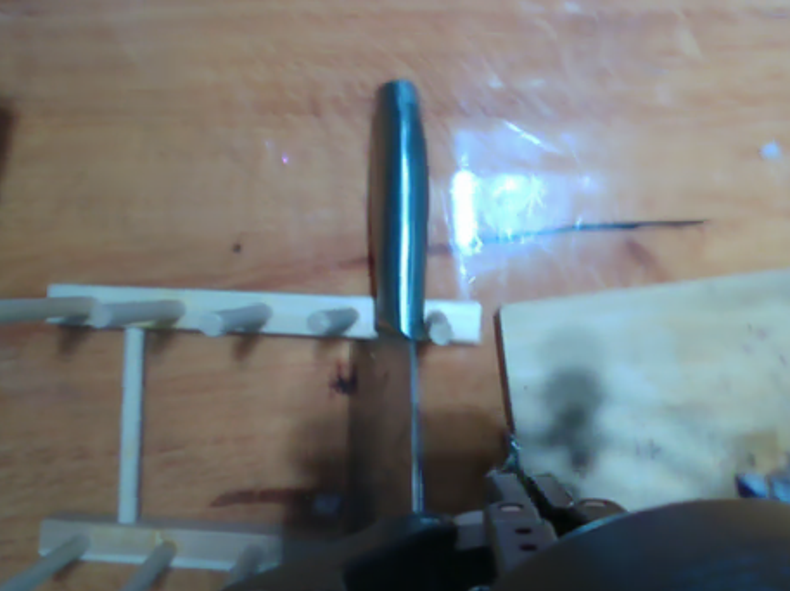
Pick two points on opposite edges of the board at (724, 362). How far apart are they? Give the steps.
Real size: about 9.2 cm
Edge pixels: (714, 279), (738, 471)
Size in pixels = sqrt((738 - 714)^2 + (471 - 279)^2) = 193 px
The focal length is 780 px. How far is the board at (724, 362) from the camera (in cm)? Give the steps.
Distance from the camera = focal length * real size / size in pixels = 780 * 9.2 / 193 = 37.2 cm
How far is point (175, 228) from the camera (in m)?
0.400
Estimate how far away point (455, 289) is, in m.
0.395
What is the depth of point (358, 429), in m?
0.395
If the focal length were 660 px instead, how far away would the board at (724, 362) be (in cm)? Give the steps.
Distance from the camera = focal length * real size / size in pixels = 660 * 9.2 / 193 = 31.5 cm
